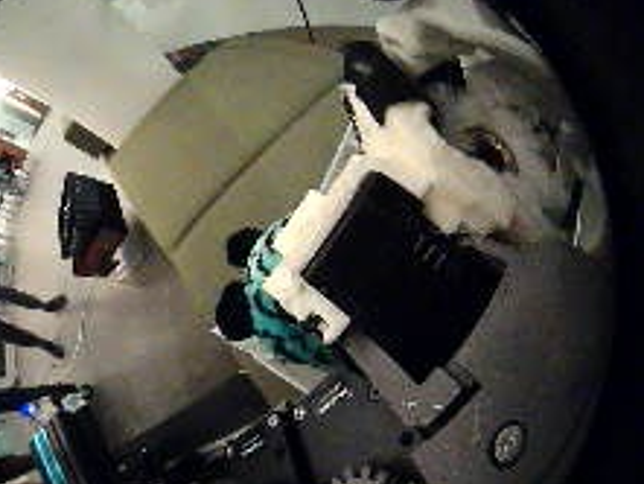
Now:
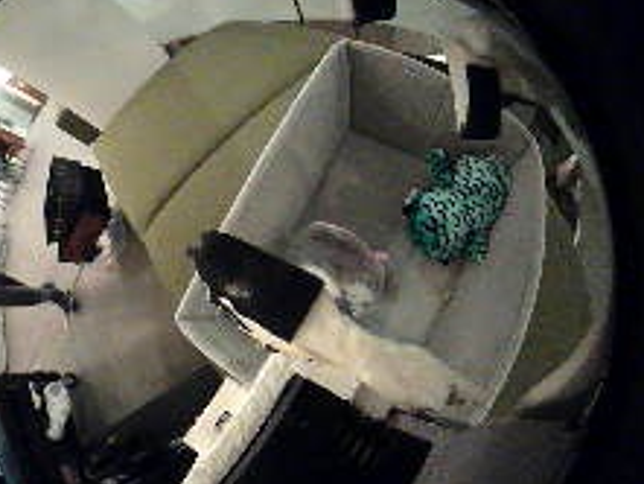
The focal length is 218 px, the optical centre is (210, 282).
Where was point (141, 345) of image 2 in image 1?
[161, 356]
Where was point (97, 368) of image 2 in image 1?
[117, 381]
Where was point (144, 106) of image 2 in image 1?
[161, 123]
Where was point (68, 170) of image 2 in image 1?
[83, 185]
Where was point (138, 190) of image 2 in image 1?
[163, 207]
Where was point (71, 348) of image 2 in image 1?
[88, 361]
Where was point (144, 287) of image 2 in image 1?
[164, 302]
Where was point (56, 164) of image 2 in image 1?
[71, 179]
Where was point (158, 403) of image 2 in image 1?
[191, 413]
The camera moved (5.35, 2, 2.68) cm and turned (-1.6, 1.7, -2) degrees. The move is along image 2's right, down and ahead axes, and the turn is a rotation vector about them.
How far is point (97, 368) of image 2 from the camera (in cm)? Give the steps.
Match in image 1: (117, 381)
Lens distortion: too large to triangulate
Depth ≈ 117.2 cm
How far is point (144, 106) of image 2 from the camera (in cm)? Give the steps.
Match in image 1: (161, 123)
Lens distortion: too large to triangulate
Depth ≈ 58.0 cm
